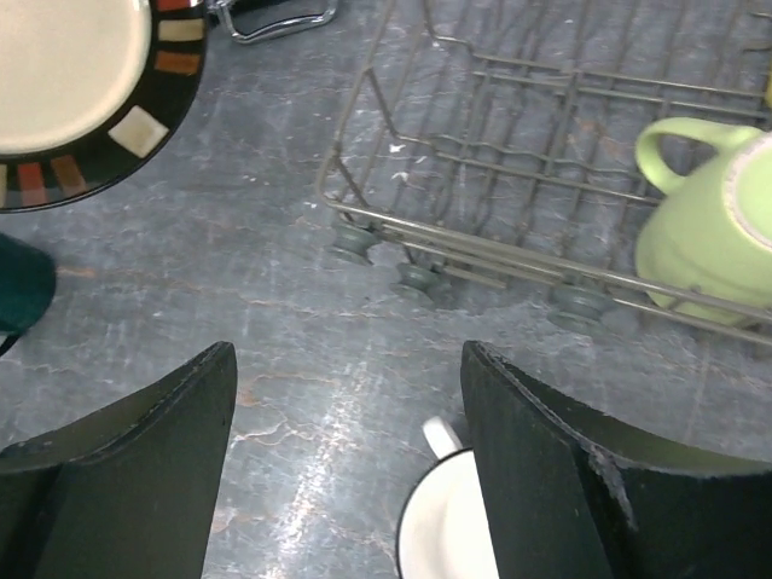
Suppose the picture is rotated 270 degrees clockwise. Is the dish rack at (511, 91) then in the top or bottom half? top
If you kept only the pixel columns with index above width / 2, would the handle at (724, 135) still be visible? yes
